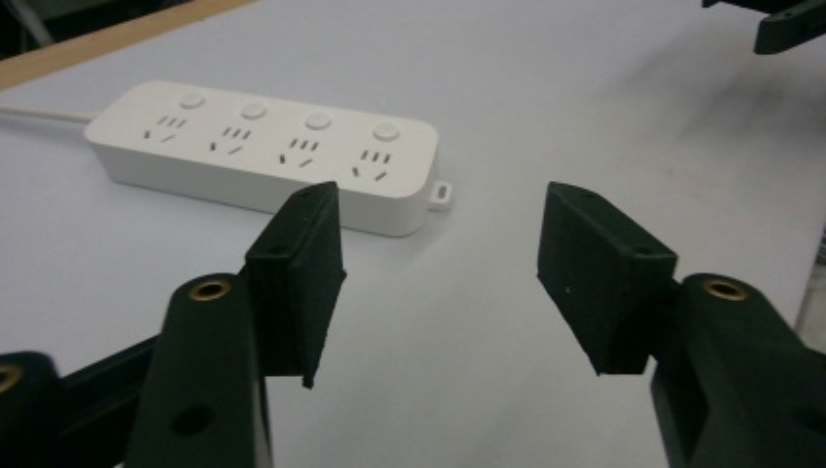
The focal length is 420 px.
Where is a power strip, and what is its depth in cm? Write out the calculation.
Position in the image: (217, 145)
Edge pixels: (88, 125), (450, 186)
Size in pixels = √((450 − 88)² + (186 − 125)²) = 367 px
Physical size ≈ 21.5 cm
Distance from the camera = focal length × physical size ÷ size in pixels = 420 × 21.5 ÷ 367 = 24.6 cm
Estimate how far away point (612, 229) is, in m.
0.086
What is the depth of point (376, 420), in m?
0.176
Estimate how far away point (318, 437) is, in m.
0.171
